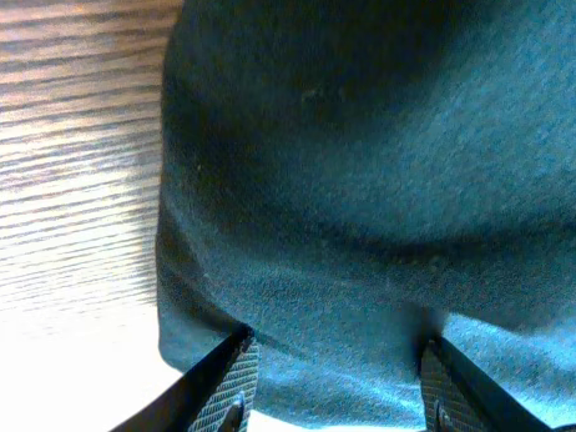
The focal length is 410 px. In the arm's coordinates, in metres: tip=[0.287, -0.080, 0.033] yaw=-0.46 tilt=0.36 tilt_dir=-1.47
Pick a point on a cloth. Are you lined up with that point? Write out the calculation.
Cloth: at (473, 225)
Where the gripper would land: (326, 286)
Error right in the image ≈ 0.036 m
Error up in the image ≈ 0.019 m
Image right, in the arm's axes = (cos(yaw), sin(yaw)) = (cos(-0.46), sin(-0.46)) = (0.896, -0.444)
Image up, in the arm's axes = (-sin(yaw), cos(yaw)) = (0.444, 0.896)
Move = error right · image right + error up · image up = 0.036 · (0.896, -0.444) + 0.019 · (0.444, 0.896) = (0.041, 0.001) m
Goal = tip + move = (0.287, -0.080) + (0.041, 0.001) = (0.328, -0.079) m
Length of the move = √(0.041² + 0.001²) = 0.041 m
Lined up (within 0.02 m)? 0.041 ≥ 0.02, so no
